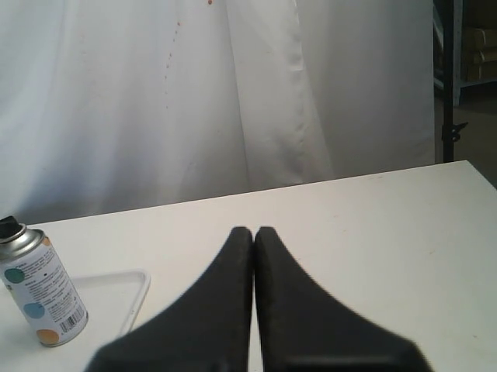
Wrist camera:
Q1. Is the can at pixel 43,291 positioned less than 20 centimetres from the arm's fingertips? Answer yes or no.
A1. no

